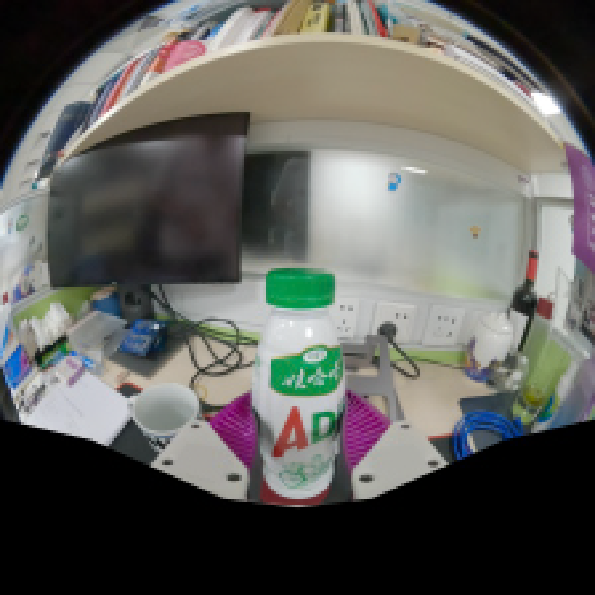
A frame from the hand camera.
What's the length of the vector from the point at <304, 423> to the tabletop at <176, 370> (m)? The point at <304, 423> and the tabletop at <176, 370> are 0.381 metres apart.
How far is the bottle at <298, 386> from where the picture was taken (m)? The bottle at <298, 386> lies at roughly 0.098 metres from the camera.
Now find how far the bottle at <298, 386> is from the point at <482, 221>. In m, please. The straight-line distance between the point at <482, 221> and the bottle at <298, 386> is 0.502 metres.
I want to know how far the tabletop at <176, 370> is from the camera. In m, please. The tabletop at <176, 370> is at a depth of 0.386 metres.
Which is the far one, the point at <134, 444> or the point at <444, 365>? As for the point at <134, 444> and the point at <444, 365>, the farther away is the point at <444, 365>.
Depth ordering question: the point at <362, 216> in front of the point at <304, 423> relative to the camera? no
